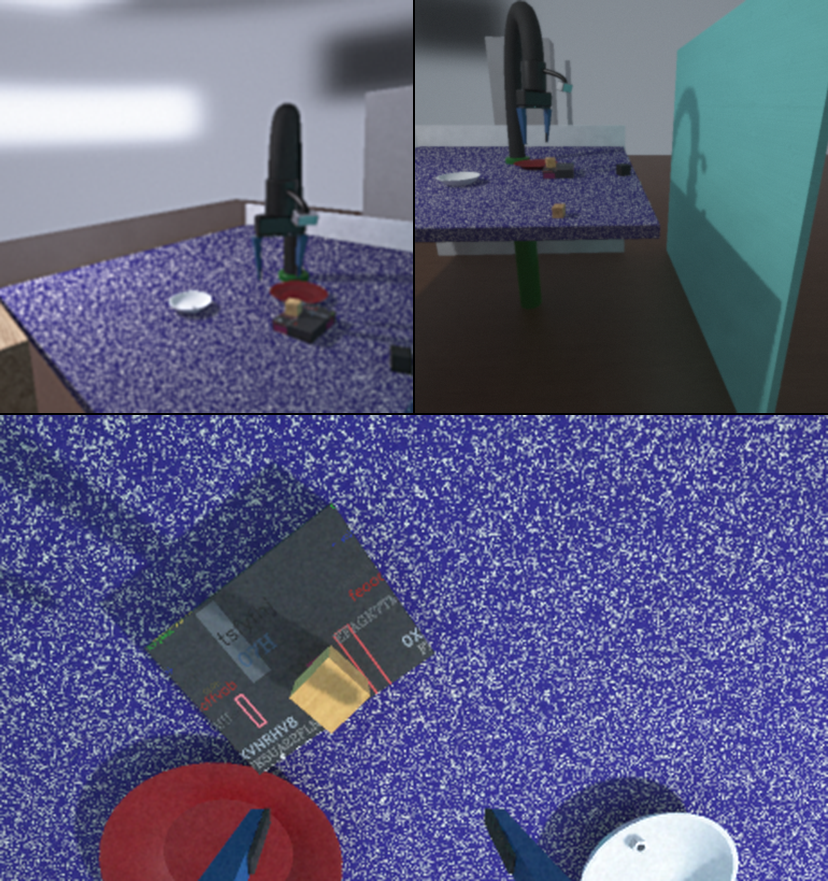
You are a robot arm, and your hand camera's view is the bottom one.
Q: fingertip offset to the bowl near [661, 876] in gripper frame? Round it. Say it as you would aloud.
right: twenty-one centimetres; down: twelve centimetres; forward: ten centimetres
Which way is the plate near [191, 833] from the hand, and how far along each of the hand's axes? Round it. Say it as you would aloud.
left: eleven centimetres; down: seven centimetres; forward: nine centimetres
How far in front of the tool tip does the nut sit along the gripper's pointing direction, ignoring sideways offset? Round it. Say it as you would aloud.
ten centimetres
how far till the fingertips are even with the box near [284, 636]
Round it. Say it as you would aloud.
seven centimetres
Could you tell me the side and height adjustment to line the gripper up with the nut? Round it. Say it as you would aloud.
right: nineteen centimetres; down: nine centimetres
Forward distance along the gripper's pointing direction, fingertips to the block near [331, 688]? Round it. Say it as you would aloud.
four centimetres
To aim the TCP right at the block near [331, 688], is that up or down in the image?
up
